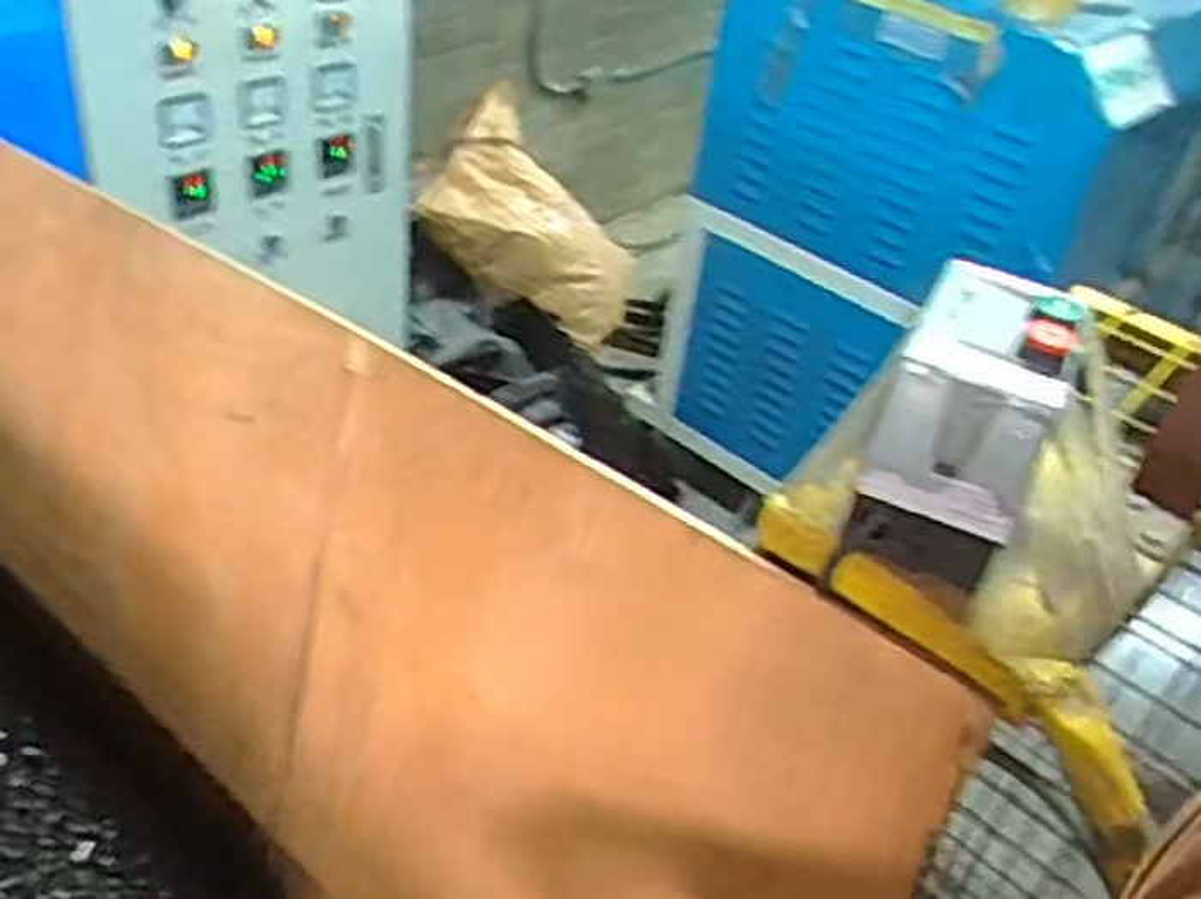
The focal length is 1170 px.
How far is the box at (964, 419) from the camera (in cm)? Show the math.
Edges: (1017, 276), (928, 518)
Physical size ≈ 14.6 cm
Size in pixels = √((1017 - 928)² + (518 - 276)²) = 258 px
Distance from the camera = focal length · physical size / size in pixels = 1170 · 14.6 / 258 = 66.2 cm
